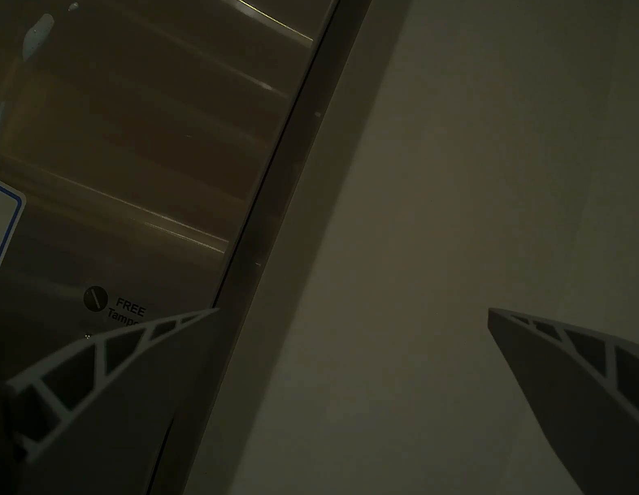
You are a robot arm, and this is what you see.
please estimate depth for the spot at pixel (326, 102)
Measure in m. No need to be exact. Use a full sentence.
The spot at pixel (326, 102) appears at a camera distance of 0.31 m.
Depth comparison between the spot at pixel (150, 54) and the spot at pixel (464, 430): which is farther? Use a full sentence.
Of the spot at pixel (150, 54) and the spot at pixel (464, 430), the more distant from the viewpoint is the spot at pixel (464, 430).
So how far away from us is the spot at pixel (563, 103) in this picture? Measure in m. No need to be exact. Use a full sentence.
The depth of the spot at pixel (563, 103) is 0.32 m.
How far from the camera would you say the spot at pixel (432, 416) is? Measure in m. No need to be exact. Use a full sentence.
The spot at pixel (432, 416) sits 0.31 m from the camera.
